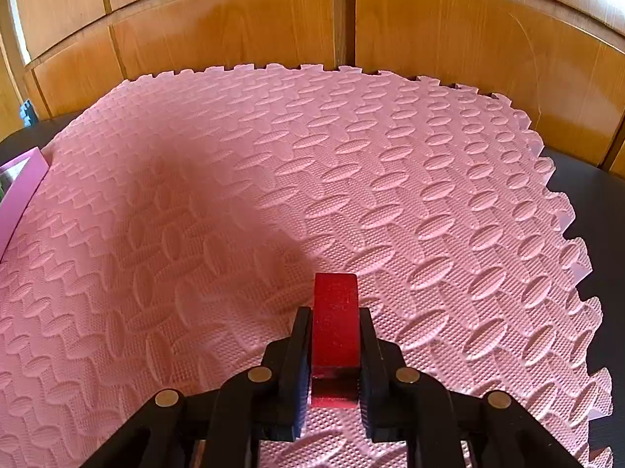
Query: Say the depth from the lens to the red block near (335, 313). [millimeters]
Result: It's roughly 100 mm from the lens.
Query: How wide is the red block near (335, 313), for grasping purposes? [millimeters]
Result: Around 15 mm across.
